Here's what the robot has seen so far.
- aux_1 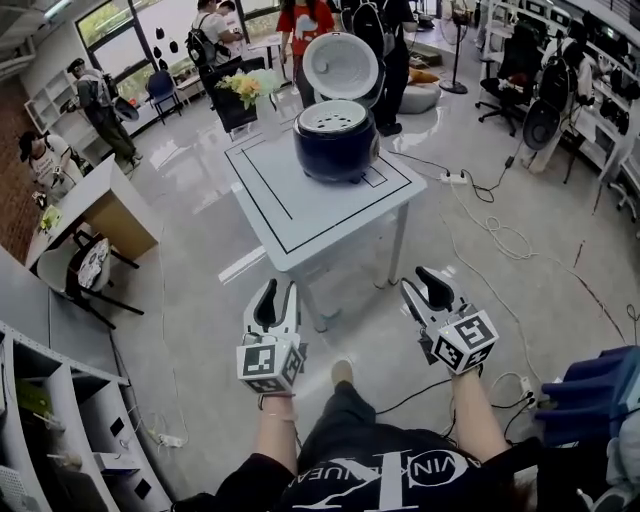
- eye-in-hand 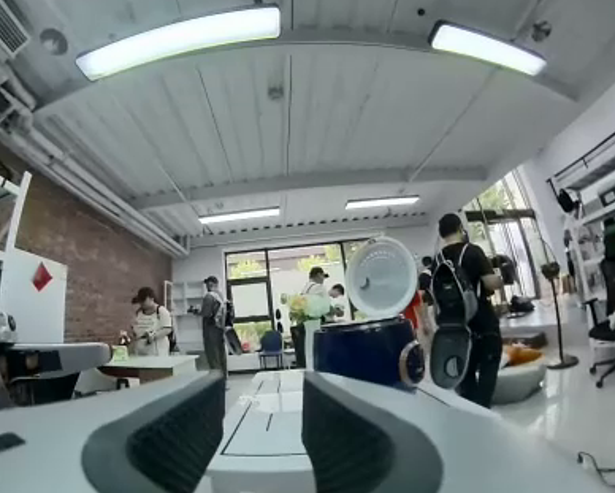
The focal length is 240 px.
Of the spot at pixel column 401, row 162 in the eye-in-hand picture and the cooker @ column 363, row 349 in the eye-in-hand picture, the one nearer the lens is the cooker @ column 363, row 349 in the eye-in-hand picture.
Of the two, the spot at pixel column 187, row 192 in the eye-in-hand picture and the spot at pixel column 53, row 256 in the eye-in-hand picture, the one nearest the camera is the spot at pixel column 53, row 256 in the eye-in-hand picture.
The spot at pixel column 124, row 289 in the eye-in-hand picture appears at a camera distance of 8.9 ft.
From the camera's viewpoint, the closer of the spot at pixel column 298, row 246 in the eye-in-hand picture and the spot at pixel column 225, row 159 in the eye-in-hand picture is the spot at pixel column 225, row 159 in the eye-in-hand picture.
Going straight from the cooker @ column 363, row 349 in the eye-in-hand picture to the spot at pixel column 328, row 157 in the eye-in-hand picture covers 9.1 ft.
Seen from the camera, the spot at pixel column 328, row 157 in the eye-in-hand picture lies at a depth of 9.7 ft.
